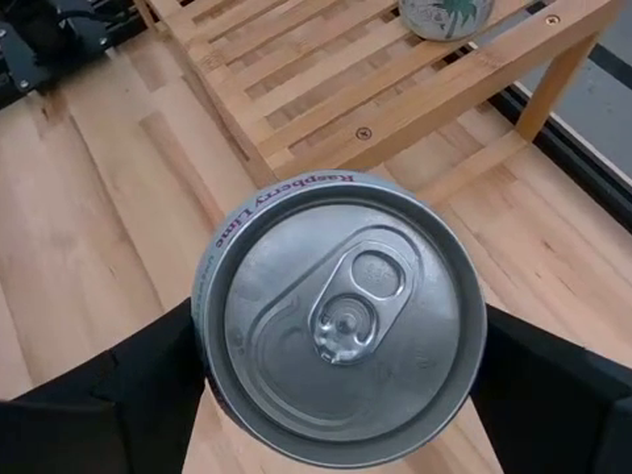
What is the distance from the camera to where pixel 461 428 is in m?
0.341

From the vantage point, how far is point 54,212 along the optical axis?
0.448 metres

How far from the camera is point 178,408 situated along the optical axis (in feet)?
0.261

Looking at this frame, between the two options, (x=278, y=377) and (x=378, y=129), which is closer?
(x=278, y=377)

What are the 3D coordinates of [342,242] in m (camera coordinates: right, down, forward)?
(0.006, 0.001, 0.091)

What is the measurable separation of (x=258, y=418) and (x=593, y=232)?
41.0cm

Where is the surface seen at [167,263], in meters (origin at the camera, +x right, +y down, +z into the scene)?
(-0.147, 0.027, 0.415)

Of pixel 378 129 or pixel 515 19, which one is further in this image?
pixel 515 19

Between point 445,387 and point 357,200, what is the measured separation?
4.4cm

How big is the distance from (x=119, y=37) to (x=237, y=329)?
57.3cm

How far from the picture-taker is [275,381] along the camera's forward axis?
0.088m

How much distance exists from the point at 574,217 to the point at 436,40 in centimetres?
23.6

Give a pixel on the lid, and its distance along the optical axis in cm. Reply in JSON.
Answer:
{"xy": [339, 316], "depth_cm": 9.0}

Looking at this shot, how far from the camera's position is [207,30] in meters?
0.303

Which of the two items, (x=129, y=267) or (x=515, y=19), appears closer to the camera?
(x=515, y=19)

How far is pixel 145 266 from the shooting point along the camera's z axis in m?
0.415

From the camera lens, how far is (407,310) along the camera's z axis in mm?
91

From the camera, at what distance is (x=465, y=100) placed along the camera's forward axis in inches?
10.91
